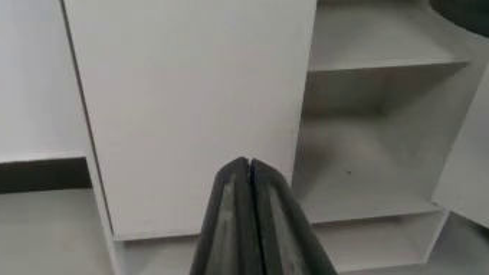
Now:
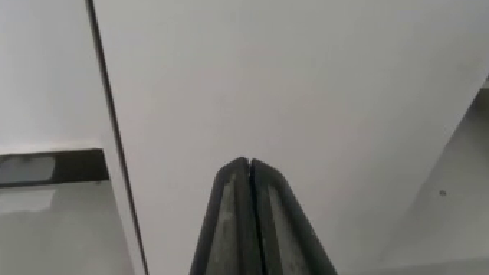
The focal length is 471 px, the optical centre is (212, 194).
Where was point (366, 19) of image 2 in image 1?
[225, 2]
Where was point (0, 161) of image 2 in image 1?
out of view
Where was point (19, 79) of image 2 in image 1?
[18, 98]
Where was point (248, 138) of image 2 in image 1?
[166, 90]
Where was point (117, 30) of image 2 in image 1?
[74, 7]
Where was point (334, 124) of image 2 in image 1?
[223, 80]
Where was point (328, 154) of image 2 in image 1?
[225, 106]
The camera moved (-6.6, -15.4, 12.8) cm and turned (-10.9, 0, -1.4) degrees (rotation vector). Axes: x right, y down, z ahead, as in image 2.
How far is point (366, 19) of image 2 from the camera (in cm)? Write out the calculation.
Match in image 1: (225, 2)
Lens distortion: small
With the camera's turn undone = (225, 2) rotated by (10.9, 0, 1.4) degrees = (233, -112)
Shift in x = 233 − 366 = -133 px
Pixels from centre = 233 − 212 = 21 px
Depth = (focal length × move right − pixels from centre × move ahead) ÷ shift = (471 × (-6.6) − 21 × 12.8) ÷ (-133) = (-3108.6 − 268.8) ÷ (-133) = -3377.4 ÷ (-133) = 25.4 cm
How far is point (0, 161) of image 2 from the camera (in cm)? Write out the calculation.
Match in image 1: out of view, so can't triangulate
Estimated depth ≈ 64.1 cm
